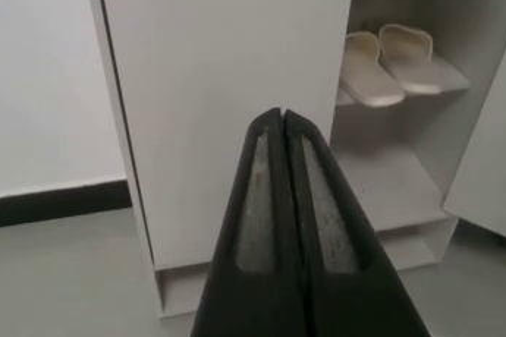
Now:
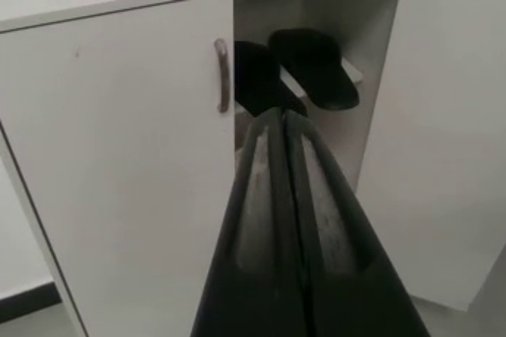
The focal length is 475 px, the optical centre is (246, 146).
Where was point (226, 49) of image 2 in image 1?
out of view
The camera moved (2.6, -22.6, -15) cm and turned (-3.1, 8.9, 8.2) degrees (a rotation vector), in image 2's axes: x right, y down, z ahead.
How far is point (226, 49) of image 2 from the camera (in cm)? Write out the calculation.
In image 1: out of view, so can't triangulate
Depth ≈ 61.6 cm
